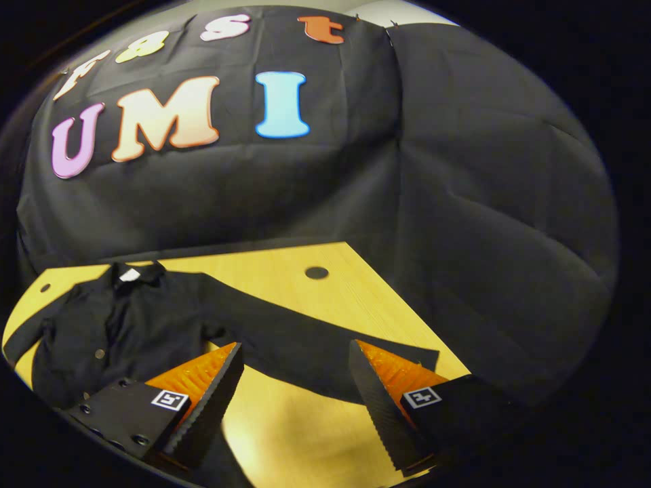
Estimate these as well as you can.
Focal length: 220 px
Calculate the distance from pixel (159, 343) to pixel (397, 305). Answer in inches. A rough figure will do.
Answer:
16
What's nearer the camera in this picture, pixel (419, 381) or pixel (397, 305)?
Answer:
pixel (419, 381)
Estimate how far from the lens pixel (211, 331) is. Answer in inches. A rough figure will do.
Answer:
11
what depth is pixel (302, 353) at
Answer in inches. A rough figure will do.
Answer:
10
